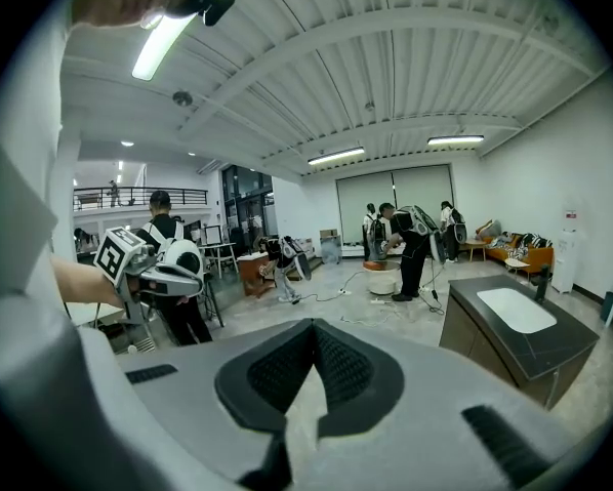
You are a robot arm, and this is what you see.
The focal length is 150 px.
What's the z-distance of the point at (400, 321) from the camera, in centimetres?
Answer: 156.7
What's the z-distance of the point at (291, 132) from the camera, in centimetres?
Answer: 248.1
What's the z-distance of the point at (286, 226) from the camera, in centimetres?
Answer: 587.1
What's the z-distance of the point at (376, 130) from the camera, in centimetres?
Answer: 224.1
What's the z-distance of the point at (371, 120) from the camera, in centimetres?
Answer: 215.2
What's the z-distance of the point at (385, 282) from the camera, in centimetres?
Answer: 219.9
